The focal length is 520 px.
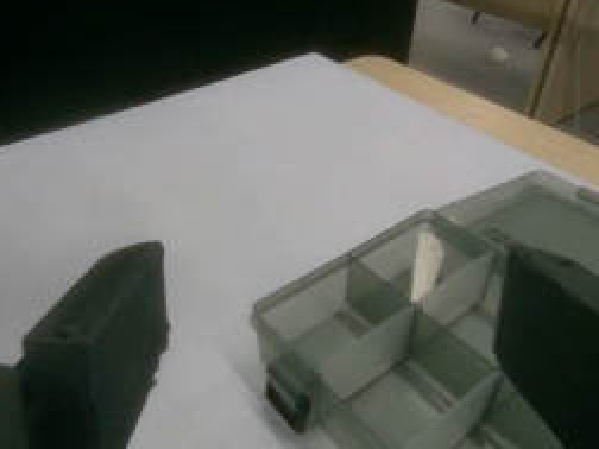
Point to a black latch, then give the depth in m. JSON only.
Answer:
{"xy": [293, 397], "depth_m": 0.225}

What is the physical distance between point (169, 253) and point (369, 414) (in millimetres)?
170

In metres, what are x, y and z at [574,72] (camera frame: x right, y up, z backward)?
(0.910, 0.505, -1.750)

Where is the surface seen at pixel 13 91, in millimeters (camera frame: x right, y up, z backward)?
(-379, 176, -673)

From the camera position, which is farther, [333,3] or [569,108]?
[569,108]

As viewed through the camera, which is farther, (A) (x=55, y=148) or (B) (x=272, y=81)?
(B) (x=272, y=81)

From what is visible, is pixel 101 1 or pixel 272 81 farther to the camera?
pixel 101 1

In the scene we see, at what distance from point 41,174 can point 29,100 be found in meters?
0.34

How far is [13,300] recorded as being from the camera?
31.0cm

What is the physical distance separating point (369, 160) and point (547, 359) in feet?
1.18

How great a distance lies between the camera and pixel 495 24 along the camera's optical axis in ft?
8.84

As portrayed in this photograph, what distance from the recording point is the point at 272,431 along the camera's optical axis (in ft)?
0.80

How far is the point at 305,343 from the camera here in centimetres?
28.2

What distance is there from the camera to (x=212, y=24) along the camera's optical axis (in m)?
0.83

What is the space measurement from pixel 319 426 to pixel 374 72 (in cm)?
47.8

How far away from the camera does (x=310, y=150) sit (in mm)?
445

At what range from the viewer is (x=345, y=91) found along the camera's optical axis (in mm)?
533

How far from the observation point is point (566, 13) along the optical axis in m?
1.58
